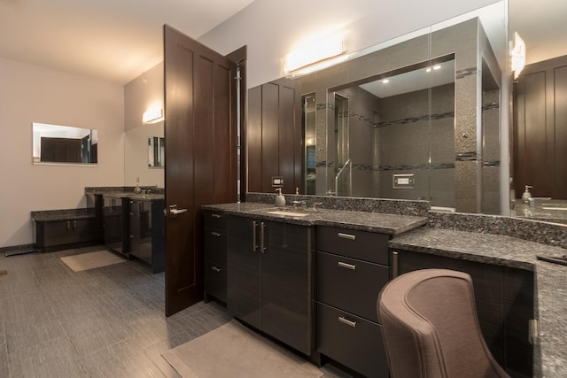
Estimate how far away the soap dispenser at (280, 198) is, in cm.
225.8
